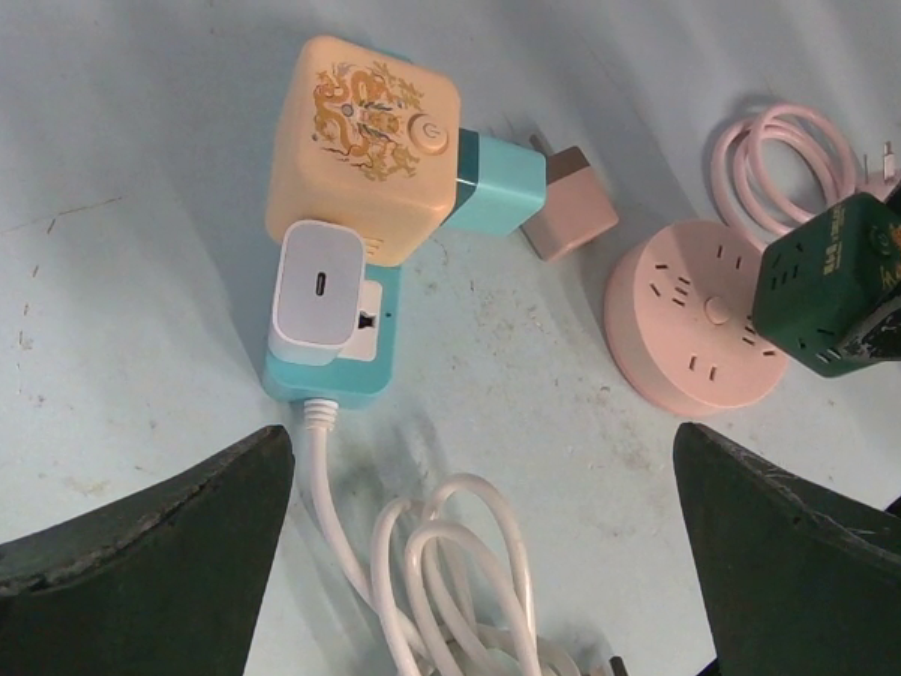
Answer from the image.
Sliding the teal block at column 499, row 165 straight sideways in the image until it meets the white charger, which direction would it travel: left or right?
left
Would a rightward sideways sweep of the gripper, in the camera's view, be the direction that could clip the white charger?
no
